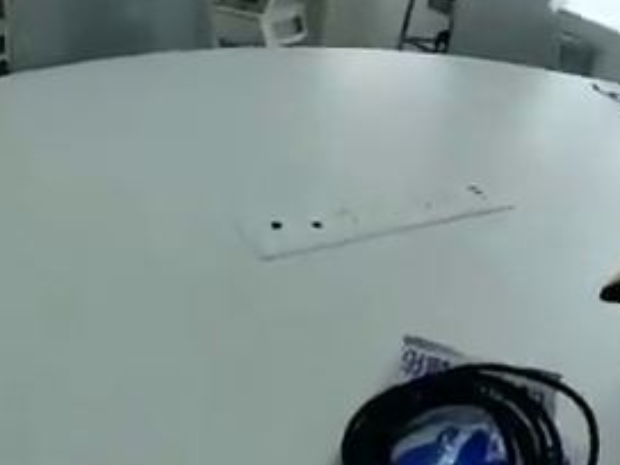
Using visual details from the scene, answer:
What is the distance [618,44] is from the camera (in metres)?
2.058

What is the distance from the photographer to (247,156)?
1.631ft

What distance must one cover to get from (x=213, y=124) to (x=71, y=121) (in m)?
0.185

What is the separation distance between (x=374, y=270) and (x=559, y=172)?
38.8 centimetres

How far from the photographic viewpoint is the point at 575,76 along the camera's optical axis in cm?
133.4

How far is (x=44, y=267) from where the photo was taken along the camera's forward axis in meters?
0.324

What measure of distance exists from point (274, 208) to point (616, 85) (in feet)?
5.386

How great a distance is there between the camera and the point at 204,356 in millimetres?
278

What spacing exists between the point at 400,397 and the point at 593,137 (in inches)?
30.58

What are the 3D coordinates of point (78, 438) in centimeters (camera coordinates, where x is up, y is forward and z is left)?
(-10.3, 21.9, 12.9)

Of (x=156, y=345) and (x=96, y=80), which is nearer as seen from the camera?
(x=156, y=345)

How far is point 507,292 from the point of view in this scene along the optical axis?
0.359 metres

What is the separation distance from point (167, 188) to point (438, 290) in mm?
257

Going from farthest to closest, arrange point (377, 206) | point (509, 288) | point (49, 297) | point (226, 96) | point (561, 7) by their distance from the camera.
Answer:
point (561, 7), point (226, 96), point (377, 206), point (509, 288), point (49, 297)

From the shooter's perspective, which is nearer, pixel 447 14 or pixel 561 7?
pixel 561 7

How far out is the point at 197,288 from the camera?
326mm

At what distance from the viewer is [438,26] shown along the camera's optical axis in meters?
2.926

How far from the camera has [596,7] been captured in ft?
7.123

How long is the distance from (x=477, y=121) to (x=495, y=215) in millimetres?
292

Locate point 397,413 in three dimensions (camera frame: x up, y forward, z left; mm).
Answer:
(-91, 227, -42)

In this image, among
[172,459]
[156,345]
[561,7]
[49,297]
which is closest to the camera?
[172,459]

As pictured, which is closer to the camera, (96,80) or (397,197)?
(397,197)

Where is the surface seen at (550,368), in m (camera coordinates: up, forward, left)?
(-0.094, 0.294, -0.165)
